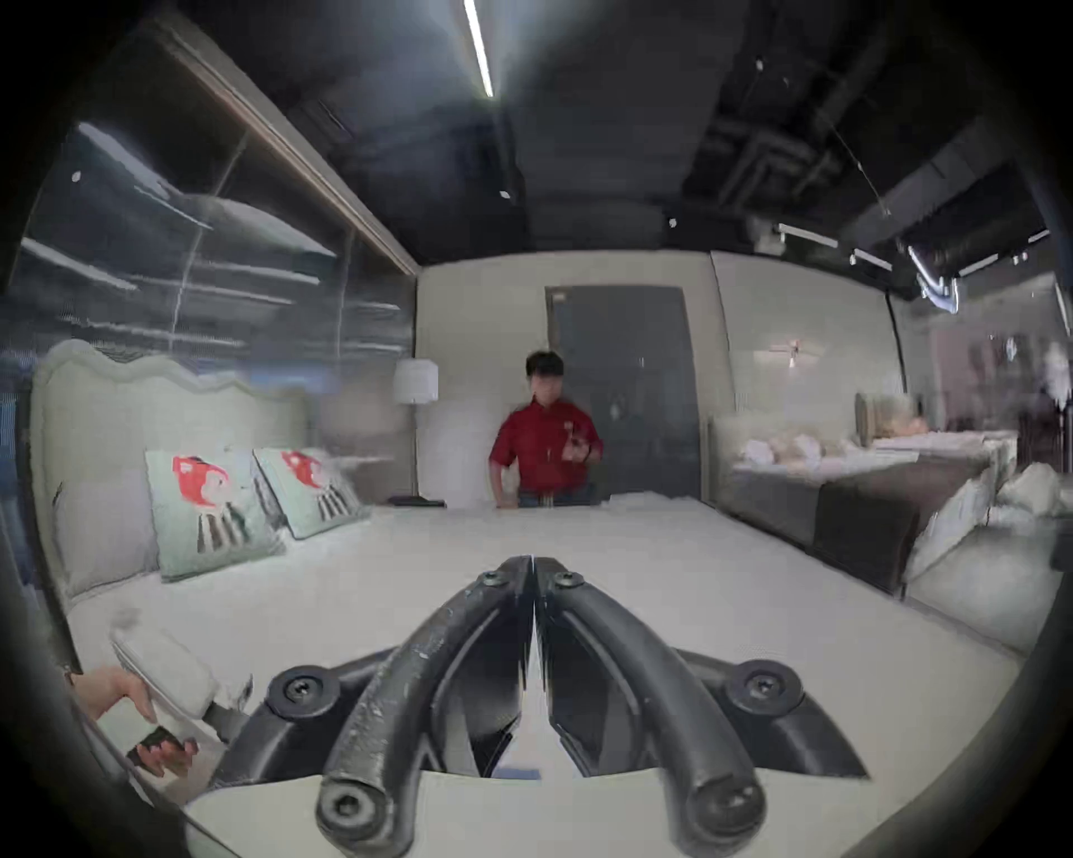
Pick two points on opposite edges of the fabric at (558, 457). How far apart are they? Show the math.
Actual size ≈ 53.5 cm
Opposite edges: (514, 412), (583, 483)
Size in the image = √((583 - 514)² + (483 - 412)²) = 99 px
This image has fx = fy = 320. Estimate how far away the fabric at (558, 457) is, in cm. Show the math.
Distance = focal length · actual size / size in the image = 320 · 53.5 / 99 = 172.9 cm
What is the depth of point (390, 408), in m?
2.568
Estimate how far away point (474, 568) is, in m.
0.725
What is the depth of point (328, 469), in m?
1.163
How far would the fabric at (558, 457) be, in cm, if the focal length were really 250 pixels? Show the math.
Distance = focal length · actual size / size in the image = 250 · 53.5 / 99 = 135.1 cm
